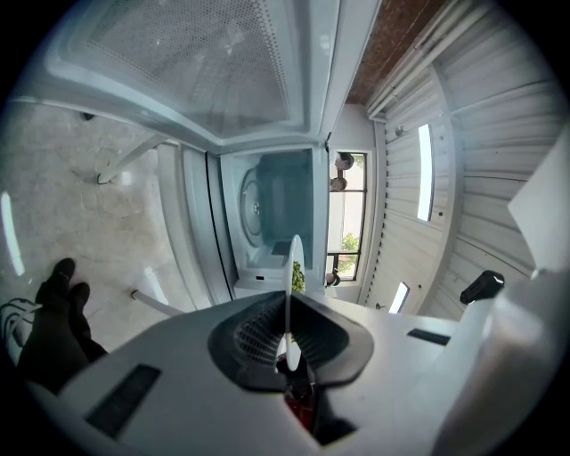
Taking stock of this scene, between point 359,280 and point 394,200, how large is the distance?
7.432ft

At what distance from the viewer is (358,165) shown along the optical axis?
8.718ft

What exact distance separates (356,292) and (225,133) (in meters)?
4.42

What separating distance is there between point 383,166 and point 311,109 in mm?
3215

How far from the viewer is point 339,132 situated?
7.770ft

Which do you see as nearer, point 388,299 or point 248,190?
point 248,190

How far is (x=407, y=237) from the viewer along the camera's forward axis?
187.2 cm

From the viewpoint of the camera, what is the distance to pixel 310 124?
0.16 m

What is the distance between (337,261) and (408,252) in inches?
71.09

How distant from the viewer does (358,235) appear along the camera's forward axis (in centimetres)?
311.8

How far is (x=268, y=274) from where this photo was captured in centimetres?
31.2

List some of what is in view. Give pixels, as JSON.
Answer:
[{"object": "plate", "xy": [292, 259]}]

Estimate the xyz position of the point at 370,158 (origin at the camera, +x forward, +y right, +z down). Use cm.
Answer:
(244.3, 182.6, -147.0)

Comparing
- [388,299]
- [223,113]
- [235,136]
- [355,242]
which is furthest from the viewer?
[355,242]

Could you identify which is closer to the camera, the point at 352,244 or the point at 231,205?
the point at 231,205

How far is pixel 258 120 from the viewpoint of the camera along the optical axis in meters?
0.16

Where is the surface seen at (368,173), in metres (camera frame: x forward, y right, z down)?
(2.635, 1.839, -1.188)

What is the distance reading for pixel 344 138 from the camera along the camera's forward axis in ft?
7.87
